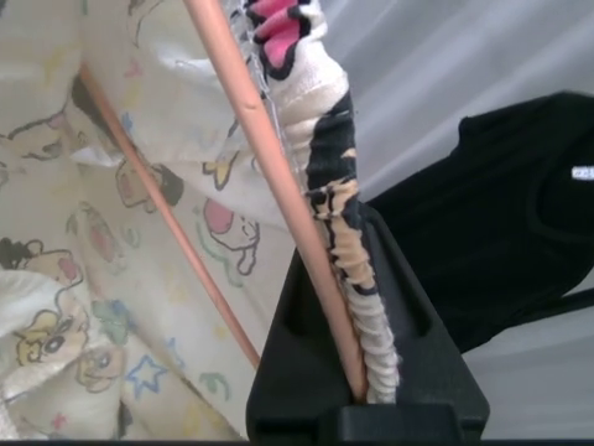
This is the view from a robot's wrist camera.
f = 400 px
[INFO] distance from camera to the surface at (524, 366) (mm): 1089
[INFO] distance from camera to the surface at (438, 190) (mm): 667
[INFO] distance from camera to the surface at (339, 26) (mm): 1416
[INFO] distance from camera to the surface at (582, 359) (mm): 974
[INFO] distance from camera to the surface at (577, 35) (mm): 892
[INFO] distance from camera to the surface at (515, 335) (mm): 1085
